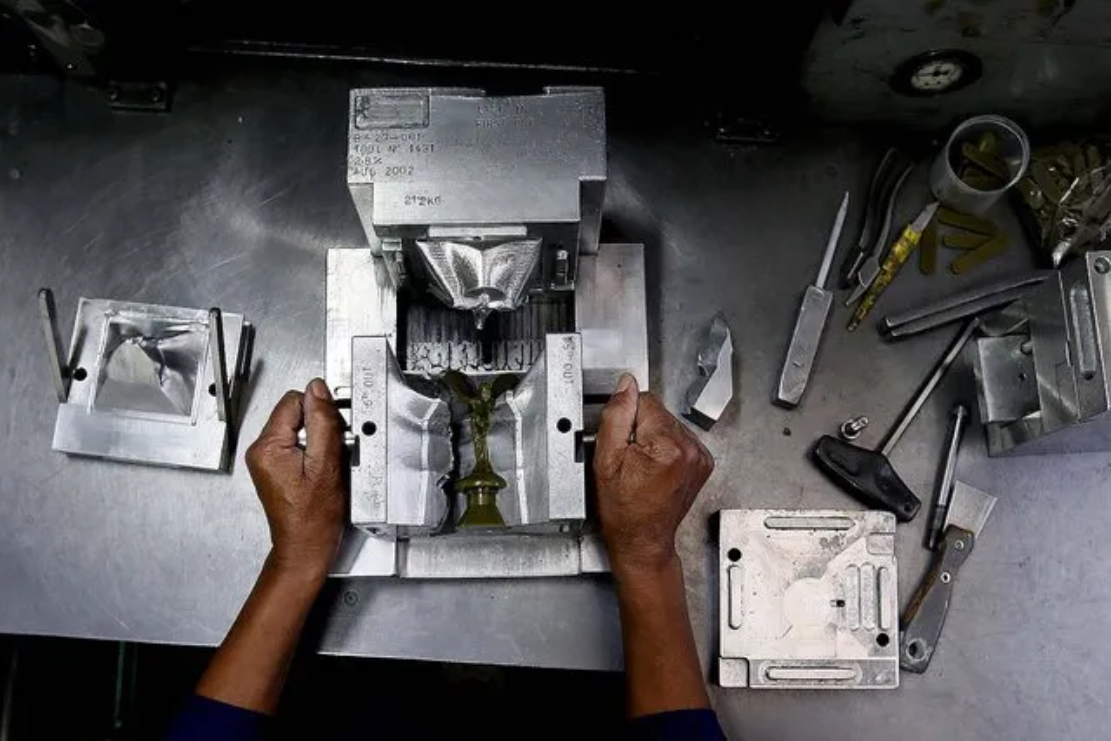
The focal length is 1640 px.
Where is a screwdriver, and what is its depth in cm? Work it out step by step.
Pixel: (809, 324)
Opposite edges: (785, 406), (847, 192)
Size in pixels = sqrt((847 - 785)**2 + (406 - 192)**2) = 223 px
Real size ~ 21.9 cm
Depth = focal length * real size / size in pixels = 1640 * 21.9 / 223 = 161.1 cm
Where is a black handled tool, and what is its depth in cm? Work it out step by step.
Pixel: (877, 463)
Opposite edges: (852, 496), (976, 319)
Size in pixels = sqrt((976 - 852)**2 + (496 - 319)**2) = 216 px
Real size ~ 20.8 cm
Depth = focal length * real size / size in pixels = 1640 * 20.8 / 216 = 157.9 cm
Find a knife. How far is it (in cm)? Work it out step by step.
Pixel: (943, 576)
Opposite edges: (906, 670), (976, 489)
Size in pixels = sqrt((976 - 906)**2 + (670 - 489)**2) = 194 px
Real size ~ 18.4 cm
Depth = focal length * real size / size in pixels = 1640 * 18.4 / 194 = 155.5 cm
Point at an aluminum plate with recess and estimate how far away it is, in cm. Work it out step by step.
Pixel: (809, 599)
Opposite edges: (738, 510), (878, 687)
Size in pixels = sqrt((878 - 738)**2 + (687 - 510)**2) = 226 px
Real size ~ 21.3 cm
Depth = focal length * real size / size in pixels = 1640 * 21.3 / 226 = 154.6 cm
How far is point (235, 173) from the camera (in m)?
1.66
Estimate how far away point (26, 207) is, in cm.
164.3
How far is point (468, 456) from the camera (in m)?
1.50
